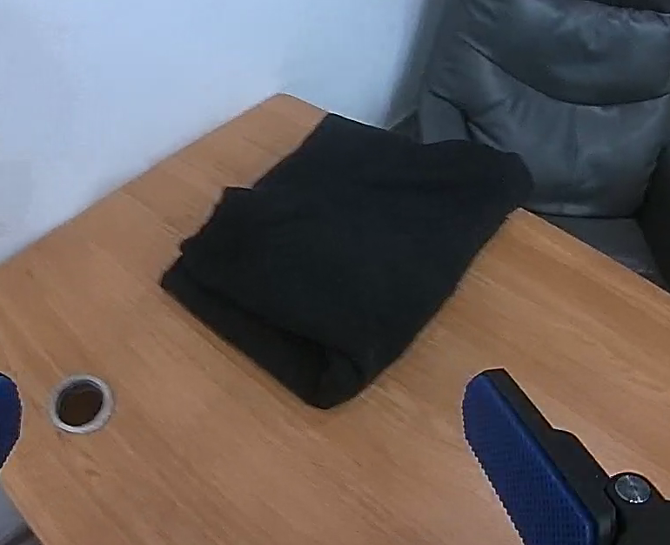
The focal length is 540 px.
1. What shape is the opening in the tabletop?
The opening is round.
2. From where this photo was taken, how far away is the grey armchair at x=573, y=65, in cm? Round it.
Around 102 centimetres.
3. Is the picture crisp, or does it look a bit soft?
It looks a bit soft, with little fine detail.
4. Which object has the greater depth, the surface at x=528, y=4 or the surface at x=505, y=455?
The surface at x=528, y=4.
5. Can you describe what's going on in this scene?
A folded black cloth lies on a wooden table with a pale wall behind it. A dark leather-look chair stands at the far side, and blue-padded gripper fingers show at the edges of the view. There is also a hole with a grey rim in the tabletop.
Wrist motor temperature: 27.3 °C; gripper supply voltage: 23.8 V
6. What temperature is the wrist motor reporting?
The wrist motor is reporting 27.3 °C.
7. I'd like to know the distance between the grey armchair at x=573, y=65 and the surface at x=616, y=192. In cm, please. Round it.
Around 30 centimetres.
